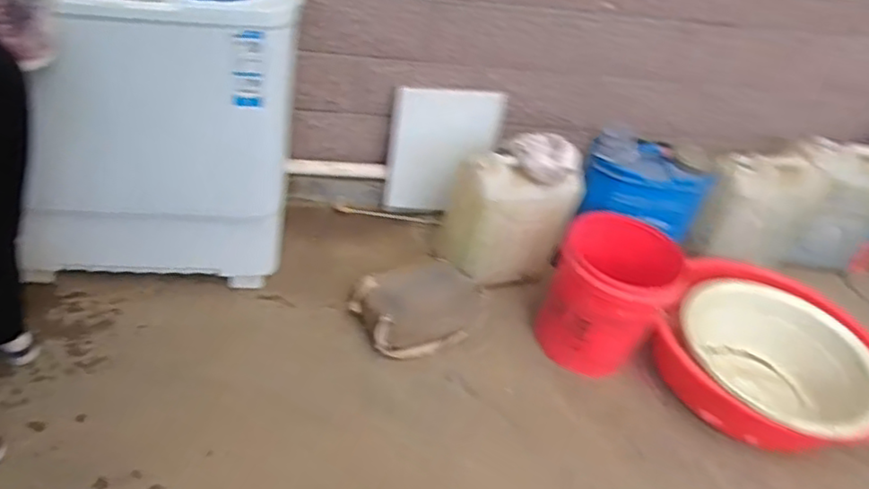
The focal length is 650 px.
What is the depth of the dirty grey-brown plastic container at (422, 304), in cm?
186.1
